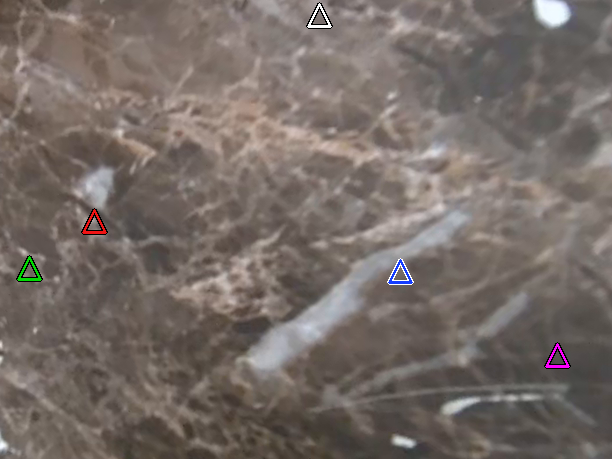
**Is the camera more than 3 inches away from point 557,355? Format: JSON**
{"estimate": true}

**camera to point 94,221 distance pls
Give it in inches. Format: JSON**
{"estimate_in": 4}

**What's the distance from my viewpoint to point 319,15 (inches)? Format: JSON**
{"estimate_in": 5}

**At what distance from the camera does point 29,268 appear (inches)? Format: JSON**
{"estimate_in": 4}

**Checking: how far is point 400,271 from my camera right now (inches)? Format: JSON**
{"estimate_in": 4}

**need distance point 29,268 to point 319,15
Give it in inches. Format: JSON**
{"estimate_in": 3}

